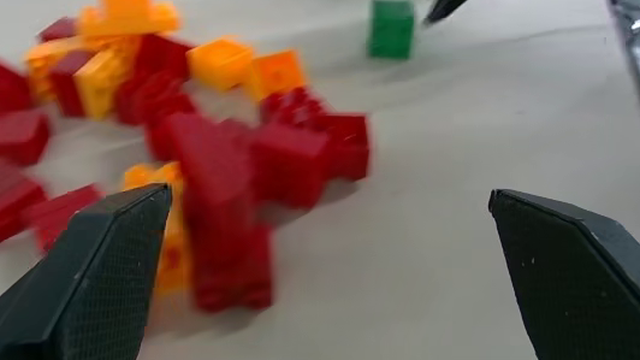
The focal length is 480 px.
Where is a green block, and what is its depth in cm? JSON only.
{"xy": [392, 16], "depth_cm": 33.2}
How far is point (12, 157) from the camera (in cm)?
24.4
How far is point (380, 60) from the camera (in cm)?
33.9
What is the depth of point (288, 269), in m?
0.19
